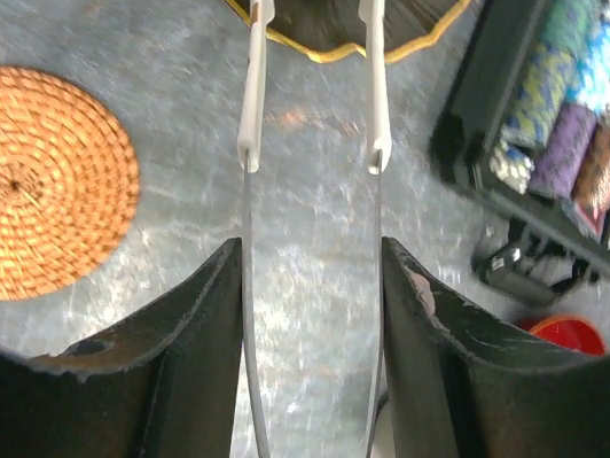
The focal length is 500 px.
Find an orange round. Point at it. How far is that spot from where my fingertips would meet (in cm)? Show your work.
Where the fingertips would meet: pixel (311, 246), depth ≈ 14.9 cm
Orange round: pixel (1, 188), depth ≈ 22.1 cm
Forward = object depth − fingertip depth = 22.1 − 14.9 = 7.2 cm
Right of the fingertips ≈ -14.0 cm
Down from the fingertips ≈ -1.7 cm
Total distance = √(forward² + right² + down²) = √(7.2² + (-14.0)² + (-1.7)²) = 15.8 cm
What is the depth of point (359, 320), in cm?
36.9
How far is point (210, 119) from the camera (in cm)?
27.8
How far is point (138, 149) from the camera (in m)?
0.258
